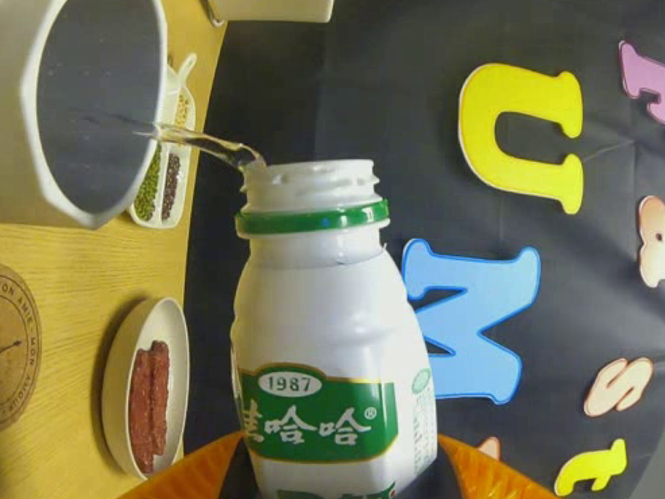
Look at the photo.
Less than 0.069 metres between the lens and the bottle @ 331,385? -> No
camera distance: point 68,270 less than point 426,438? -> No
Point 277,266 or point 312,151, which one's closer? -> Point 277,266
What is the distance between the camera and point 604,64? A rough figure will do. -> ~0.87 metres
